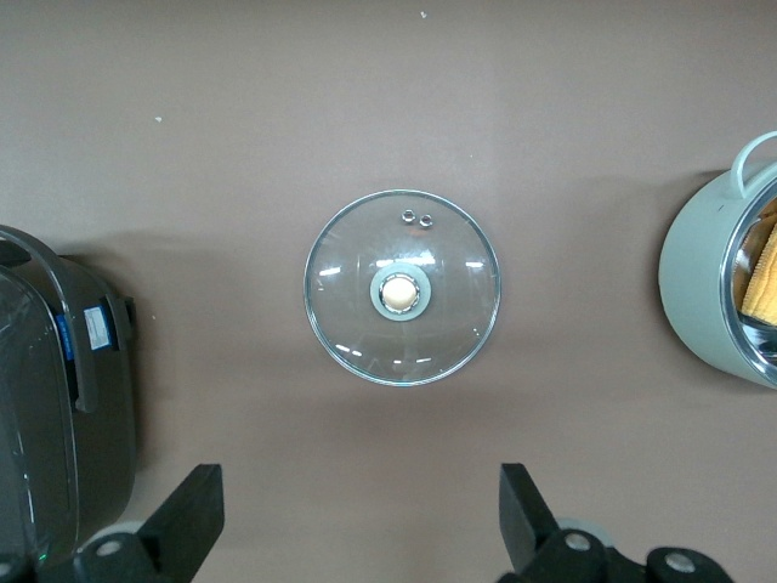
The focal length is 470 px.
the lid at column 402, row 288 distance from fingertips	36 centimetres.
the pot at column 712, row 286 forward distance from tips along the gripper's axis	29 centimetres.
jaw alignment to the pot at column 712, row 286	32 centimetres right, 5 centimetres up.
